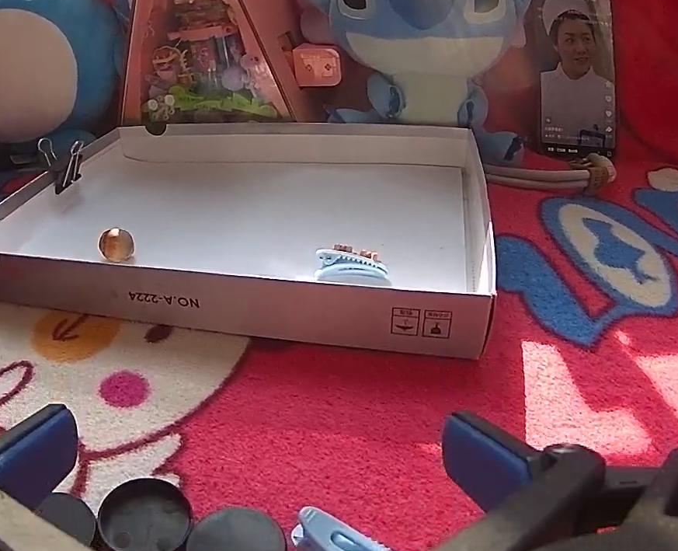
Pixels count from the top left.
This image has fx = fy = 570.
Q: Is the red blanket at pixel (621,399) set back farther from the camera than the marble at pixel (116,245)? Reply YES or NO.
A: NO
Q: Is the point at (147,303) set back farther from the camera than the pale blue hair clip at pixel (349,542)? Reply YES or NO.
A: YES
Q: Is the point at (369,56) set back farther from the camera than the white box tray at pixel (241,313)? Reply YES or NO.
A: YES
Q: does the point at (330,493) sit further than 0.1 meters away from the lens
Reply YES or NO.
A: YES
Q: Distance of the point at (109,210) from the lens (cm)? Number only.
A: 39.3
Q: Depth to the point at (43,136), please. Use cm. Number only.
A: 47.3
